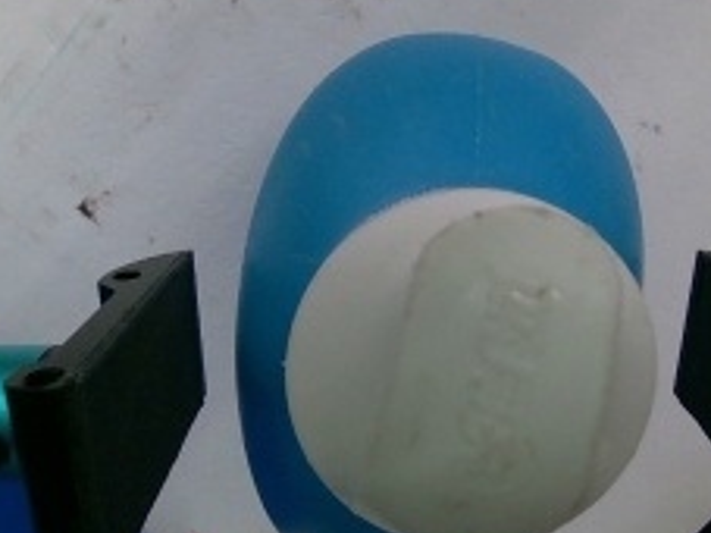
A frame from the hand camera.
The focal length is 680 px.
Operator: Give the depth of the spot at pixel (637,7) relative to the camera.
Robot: From where the picture was taken, the spot at pixel (637,7) is about 23.5 cm away.
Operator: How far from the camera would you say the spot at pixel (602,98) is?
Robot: The spot at pixel (602,98) lies at roughly 24.0 cm from the camera.
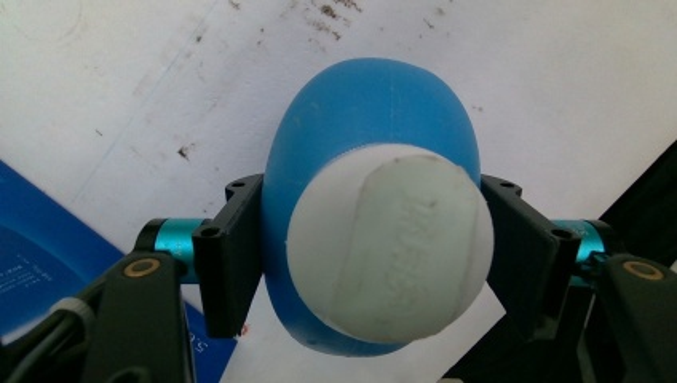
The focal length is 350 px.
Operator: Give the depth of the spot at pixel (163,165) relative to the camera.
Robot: From where the picture was taken, the spot at pixel (163,165) is about 24.1 cm away.
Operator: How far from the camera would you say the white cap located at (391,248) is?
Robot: The white cap located at (391,248) lies at roughly 6.3 cm from the camera.
